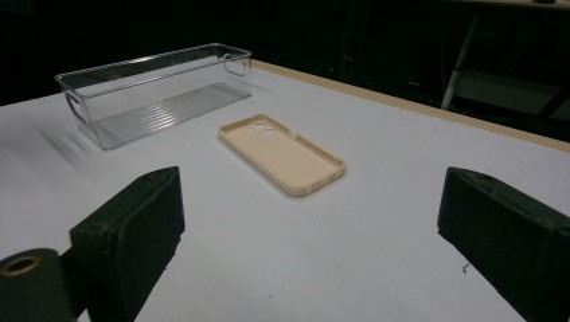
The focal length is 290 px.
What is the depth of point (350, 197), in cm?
29.4
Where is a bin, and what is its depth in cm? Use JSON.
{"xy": [151, 91], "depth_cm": 38.1}
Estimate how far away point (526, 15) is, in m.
1.028
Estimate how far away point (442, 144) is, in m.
0.382
